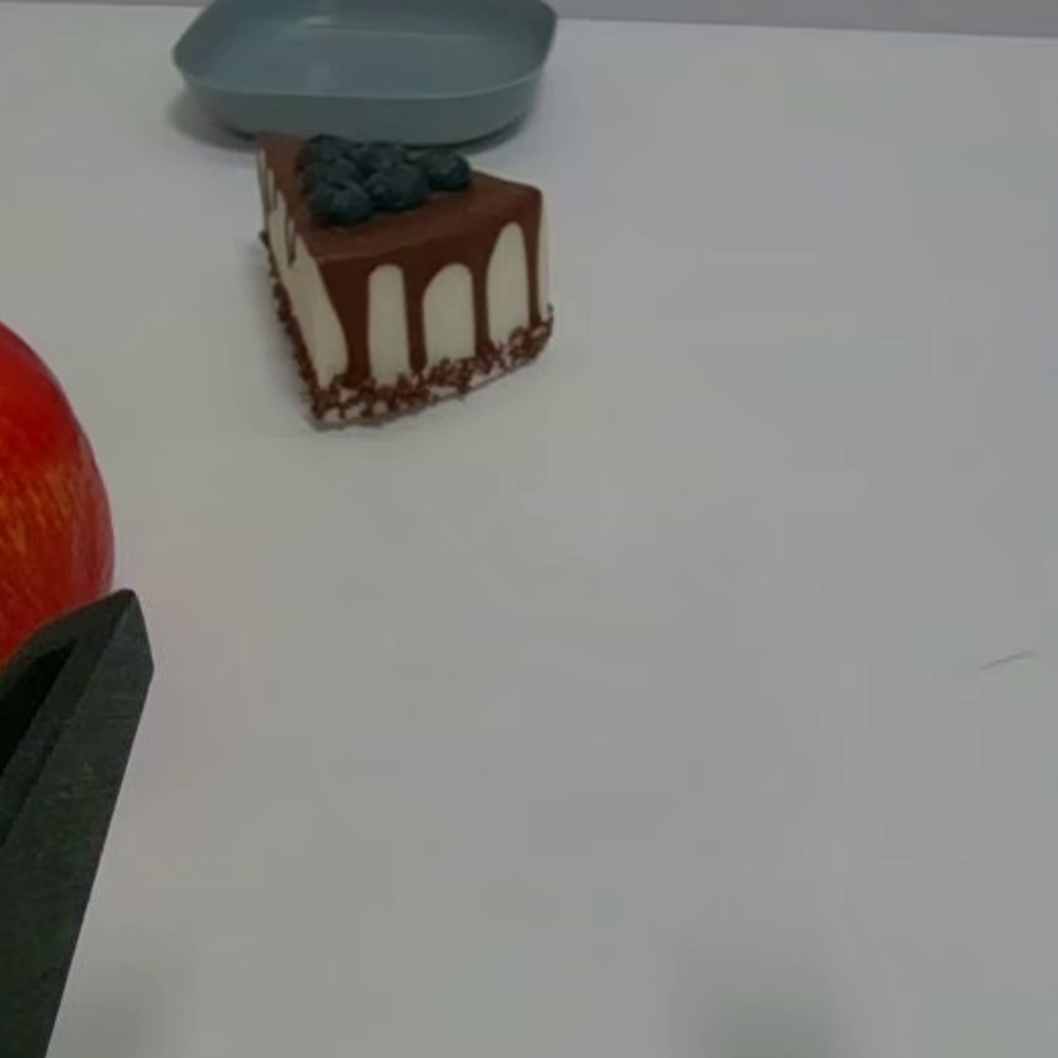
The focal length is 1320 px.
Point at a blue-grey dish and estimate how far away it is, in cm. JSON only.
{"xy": [394, 59], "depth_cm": 51.3}
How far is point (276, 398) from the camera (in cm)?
34.1
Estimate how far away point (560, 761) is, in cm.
25.0
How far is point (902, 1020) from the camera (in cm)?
21.1
